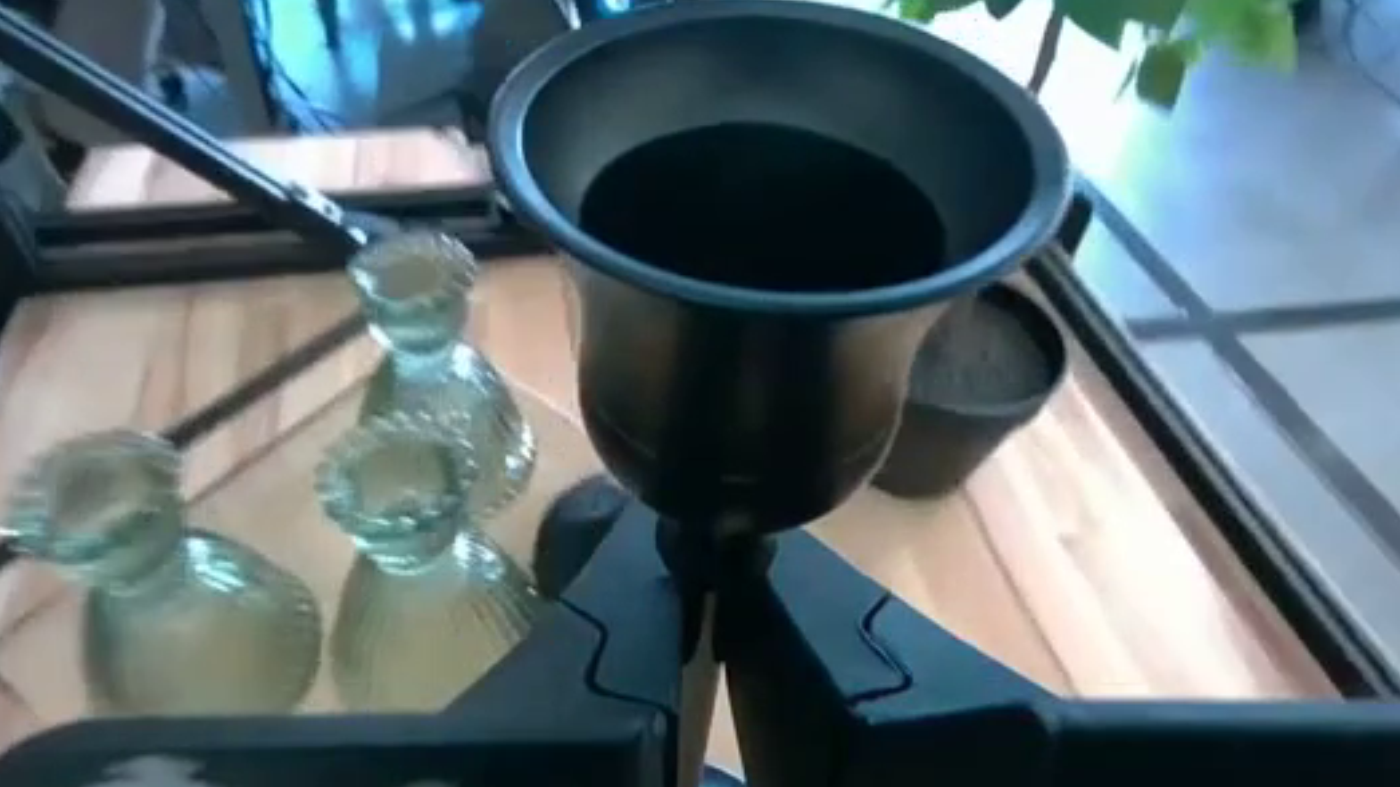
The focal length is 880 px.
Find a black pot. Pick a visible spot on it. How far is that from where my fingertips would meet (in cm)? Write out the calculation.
Where the fingertips would meet: pixel (716, 538), depth ≈ 10.9 cm
Black pot: pixel (951, 432), depth ≈ 44.3 cm
Ahead = object depth − fingertip depth = 44.3 − 10.9 = 33.4 cm
Right of the fingertips ≈ 15.2 cm
Down from the fingertips ≈ 0.3 cm
Total distance = √(ahead² + right² + down²) = √(33.4² + 15.2² + 0.3²) = 36.7 cm
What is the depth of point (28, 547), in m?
0.201
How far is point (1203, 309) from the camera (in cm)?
197.8
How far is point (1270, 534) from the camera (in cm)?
48.7
